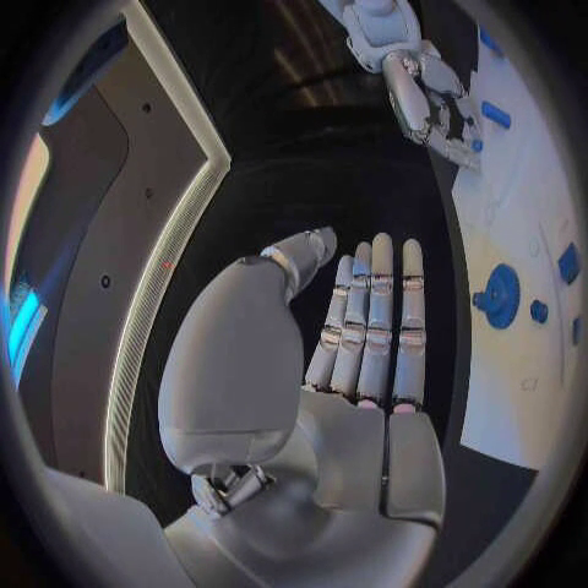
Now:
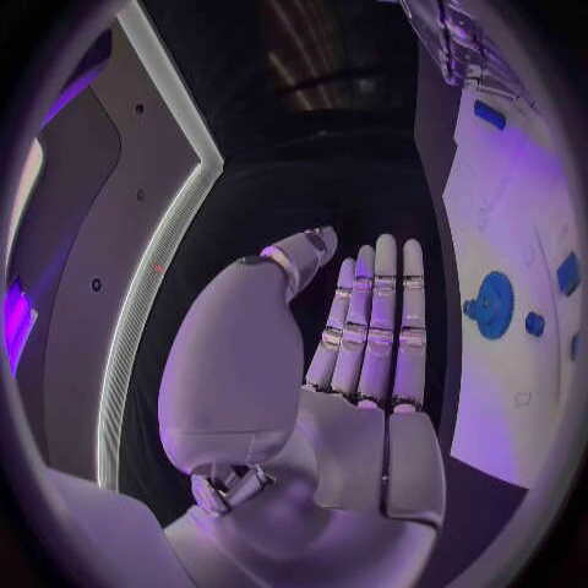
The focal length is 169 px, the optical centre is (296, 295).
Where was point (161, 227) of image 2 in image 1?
[169, 225]
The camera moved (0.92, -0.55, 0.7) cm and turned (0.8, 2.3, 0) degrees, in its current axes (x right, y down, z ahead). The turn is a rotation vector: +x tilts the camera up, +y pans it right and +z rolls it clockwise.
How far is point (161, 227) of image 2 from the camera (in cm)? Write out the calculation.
Match in image 1: (169, 225)
Lens distortion: too large to triangulate
Estimated depth ≈ 121.0 cm
